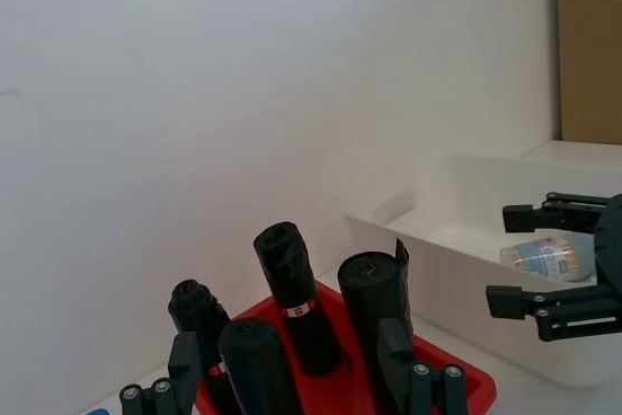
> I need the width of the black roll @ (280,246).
about 0.040 m
